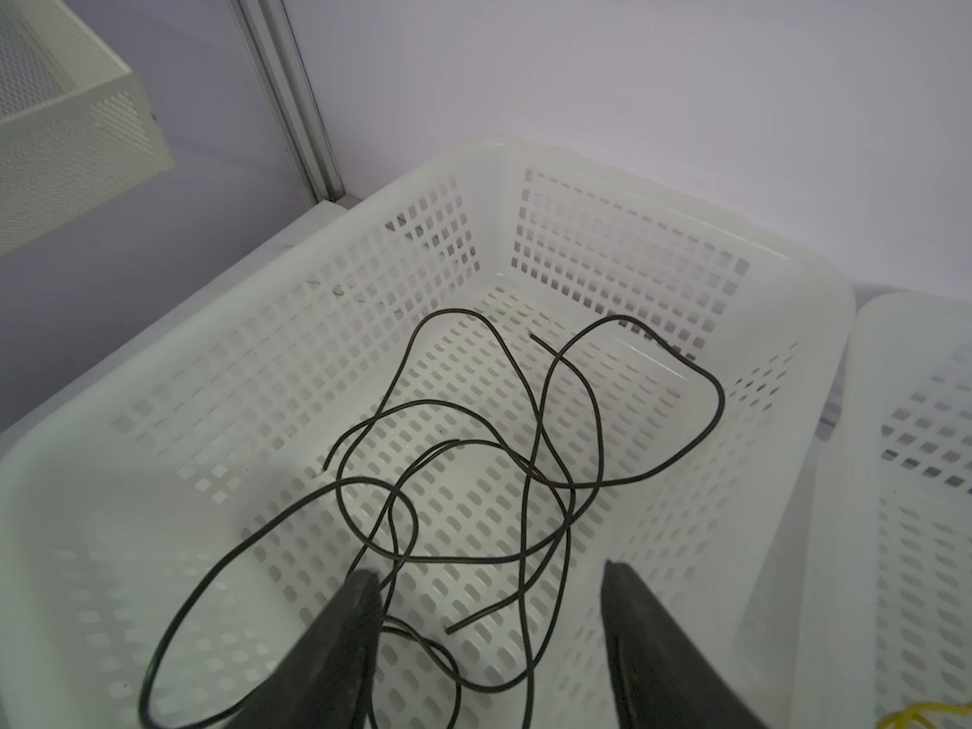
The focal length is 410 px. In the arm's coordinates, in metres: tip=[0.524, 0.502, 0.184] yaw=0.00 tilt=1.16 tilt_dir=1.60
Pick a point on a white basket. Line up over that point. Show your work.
White basket: pixel (520, 231)
Where the gripper would land: (499, 657)
Offset right in the image ≈ 0.026 m
Offset up in the image ≈ 0.263 m
Image right, in the arm's axes = (cos(yaw), sin(yaw)) = (cos(0.00), sin(0.00)) = (1.000, 0.000)
Image up, in the arm's axes = (-sin(yaw), cos(yaw)) = (0.000, 1.000)
Move = offset right × image right + offset up × image up = 0.026 × (1.000, 0.000) + 0.263 × (0.000, 1.000) = (0.026, 0.263) m
Target = tip + move = (0.524, 0.502) + (0.026, 0.263) = (0.550, 0.765) m
Distance to move = √(0.026² + 0.263²) = 0.264 m
Already lined up (within 0.02 m)? 0.264 ≥ 0.02, so no
